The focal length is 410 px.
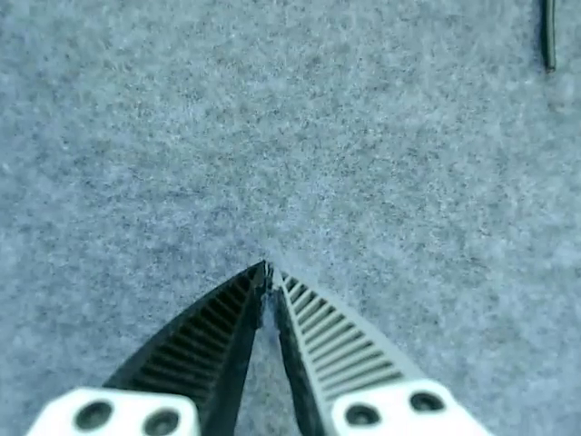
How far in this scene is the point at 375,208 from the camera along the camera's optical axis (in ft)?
0.442

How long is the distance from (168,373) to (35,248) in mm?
78

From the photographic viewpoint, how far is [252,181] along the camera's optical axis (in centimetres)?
13.4

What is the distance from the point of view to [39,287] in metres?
0.131

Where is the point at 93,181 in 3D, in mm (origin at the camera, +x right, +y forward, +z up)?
(-63, 133, 12)

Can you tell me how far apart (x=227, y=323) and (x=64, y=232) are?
0.227 ft

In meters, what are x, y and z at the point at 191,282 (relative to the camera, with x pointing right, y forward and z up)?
(-0.032, 0.132, -0.021)

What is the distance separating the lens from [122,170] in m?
0.134

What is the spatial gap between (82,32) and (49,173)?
0.048 m

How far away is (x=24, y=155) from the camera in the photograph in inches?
5.26

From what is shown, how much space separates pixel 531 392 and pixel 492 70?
107 mm

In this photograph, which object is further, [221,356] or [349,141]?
[349,141]

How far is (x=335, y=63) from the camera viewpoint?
5.41 inches

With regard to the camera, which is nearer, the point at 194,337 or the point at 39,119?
the point at 194,337

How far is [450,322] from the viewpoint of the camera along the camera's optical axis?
0.436 feet

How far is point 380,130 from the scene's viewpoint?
0.448ft

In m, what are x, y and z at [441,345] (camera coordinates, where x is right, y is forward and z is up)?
(0.049, 0.132, -0.041)

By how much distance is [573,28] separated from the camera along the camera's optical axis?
14.0 cm

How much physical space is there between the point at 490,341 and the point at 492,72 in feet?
0.292

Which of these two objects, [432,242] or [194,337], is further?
[432,242]

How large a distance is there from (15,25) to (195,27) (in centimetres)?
6.1
